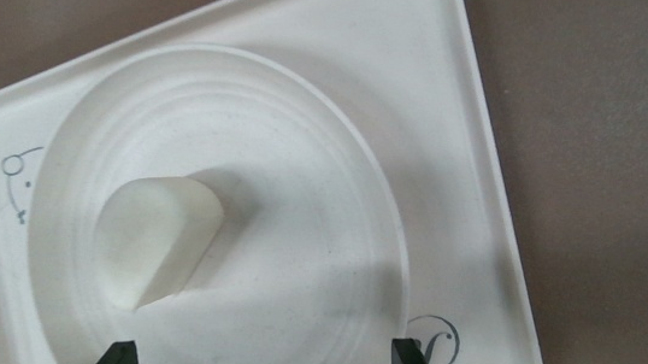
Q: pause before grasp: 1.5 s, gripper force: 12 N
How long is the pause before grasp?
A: 1.5 s
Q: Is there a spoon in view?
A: No, there isn't.
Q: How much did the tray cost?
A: I can't tell the tray's price from a photo.
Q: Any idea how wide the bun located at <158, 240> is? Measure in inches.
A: The bun located at <158, 240> is roughly 1.9 inches across.
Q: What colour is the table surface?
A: The table surface is brown.
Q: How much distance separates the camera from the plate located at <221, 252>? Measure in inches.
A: Relative to the camera, the plate located at <221, 252> sits at a depth of 9.0 inches.
